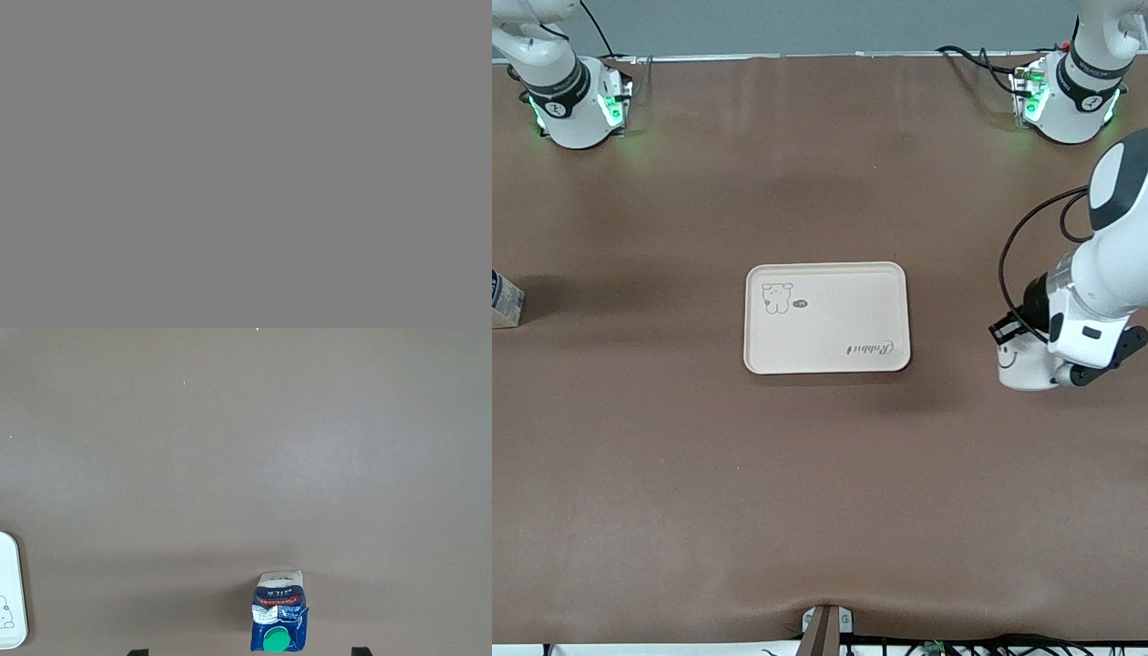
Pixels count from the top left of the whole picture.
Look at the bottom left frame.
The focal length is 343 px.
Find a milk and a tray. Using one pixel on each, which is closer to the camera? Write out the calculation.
Milk: pixel (277, 623), depth ≈ 42.7 cm
Tray: pixel (2, 590), depth ≈ 62.5 cm
Compare the depths: 42.7 < 62.5
Closer: milk
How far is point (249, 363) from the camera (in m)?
0.588
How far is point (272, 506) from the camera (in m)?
0.611
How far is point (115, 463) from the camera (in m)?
0.608
